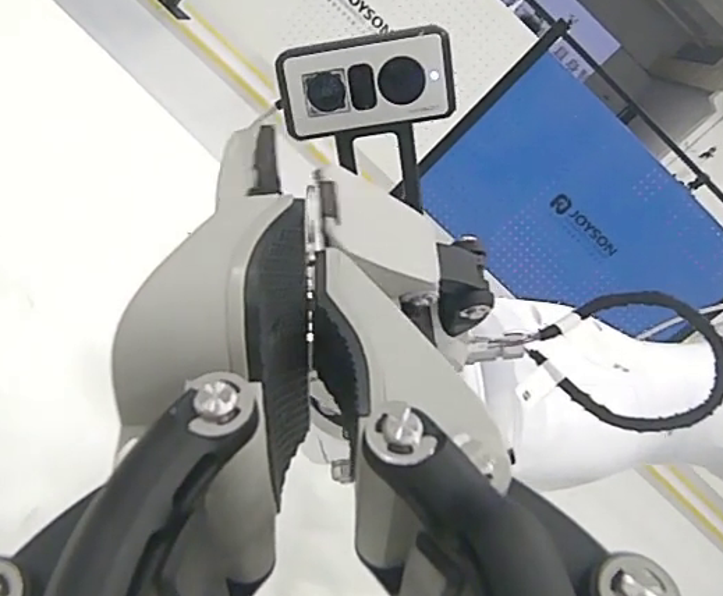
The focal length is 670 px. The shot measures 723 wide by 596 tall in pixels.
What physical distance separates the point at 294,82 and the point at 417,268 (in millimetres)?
117

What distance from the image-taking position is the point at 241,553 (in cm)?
10.0

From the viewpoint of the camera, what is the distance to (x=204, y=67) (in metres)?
2.878

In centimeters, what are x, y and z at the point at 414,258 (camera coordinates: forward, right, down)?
(17.4, 1.4, -1.0)

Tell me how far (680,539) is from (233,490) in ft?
11.830

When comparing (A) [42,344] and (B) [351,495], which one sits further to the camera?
(B) [351,495]

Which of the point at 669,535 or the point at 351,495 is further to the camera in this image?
the point at 669,535

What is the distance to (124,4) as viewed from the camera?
2.688 m

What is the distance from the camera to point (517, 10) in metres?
2.843

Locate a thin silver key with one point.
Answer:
[312, 227]

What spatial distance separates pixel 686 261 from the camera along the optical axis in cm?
316.7

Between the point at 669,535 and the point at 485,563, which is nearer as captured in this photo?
the point at 485,563

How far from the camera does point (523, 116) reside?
302.1 centimetres

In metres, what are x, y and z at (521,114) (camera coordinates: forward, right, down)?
(3.018, 0.728, -0.832)

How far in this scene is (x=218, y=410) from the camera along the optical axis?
0.286ft

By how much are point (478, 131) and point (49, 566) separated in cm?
315.9

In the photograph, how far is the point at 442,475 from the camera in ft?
0.295
